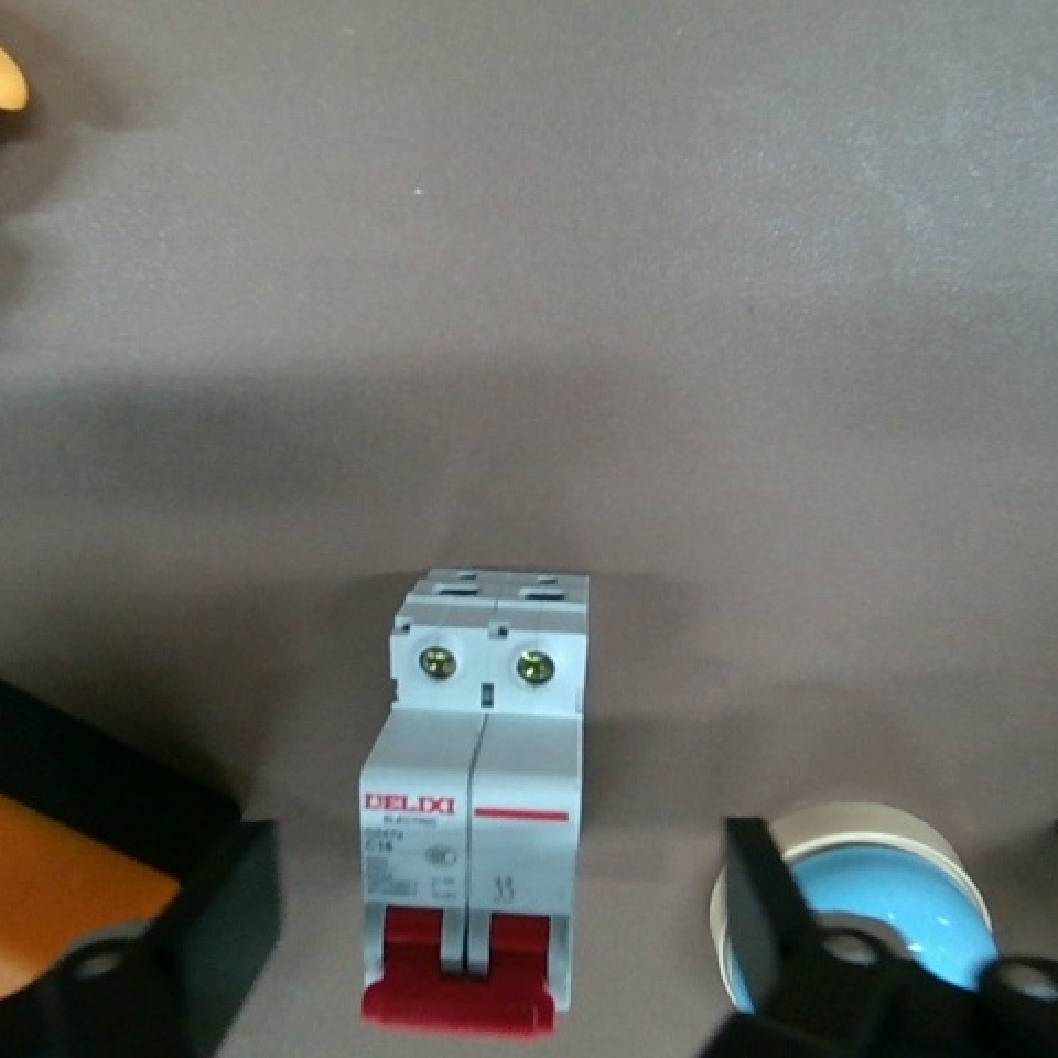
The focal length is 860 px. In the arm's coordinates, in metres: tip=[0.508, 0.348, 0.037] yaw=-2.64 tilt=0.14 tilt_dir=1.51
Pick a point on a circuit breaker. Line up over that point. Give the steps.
Circuit breaker: at (481, 794)
Going straight down, the gripper lands at: (500, 842)
Gap right in the picture ≈ 0.001 m
Gap up in the picture ≈ 0.025 m
Picture right, in the arm's axes = (cos(yaw), sin(yaw)) = (cos(-2.64), sin(-2.64)) = (-0.877, -0.481)
Picture up, in the arm's axes = (-sin(yaw), cos(yaw)) = (0.481, -0.877)
Move = gap right × picture right + gap up × picture up = 0.001 × (-0.877, -0.481) + 0.025 × (0.481, -0.877) = (0.011, -0.022) m
Target = tip + move = (0.508, 0.348) + (0.011, -0.022) = (0.519, 0.326) m
Distance to move = √(0.011² + (-0.022)²) = 0.025 m
Lined up before the move (within 0.02 m)? 0.025 ≥ 0.02, so no
